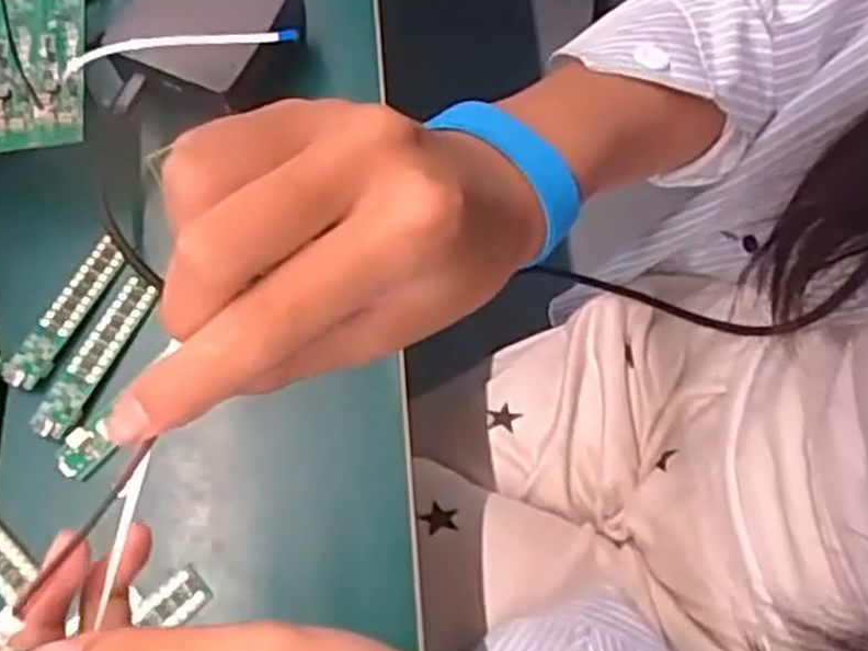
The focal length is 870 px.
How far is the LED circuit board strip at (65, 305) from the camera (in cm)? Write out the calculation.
Edges: (117, 247), (12, 386)
True size: about 8.3 cm
Apparent size = sqrt((117 - 12)^2 + (386 - 247)^2) = 174 px
Distance = focal length * true size / apparent size = 870 * 8.3 / 174 = 41.5 cm
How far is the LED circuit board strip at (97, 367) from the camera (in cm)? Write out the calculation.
Edges: (142, 280), (39, 436)
True size: about 8.7 cm
Apparent size = sqrt((142 - 39)^2 + (436 - 280)^2) = 187 px
Distance = focal length * true size / apparent size = 870 * 8.7 / 187 = 40.5 cm
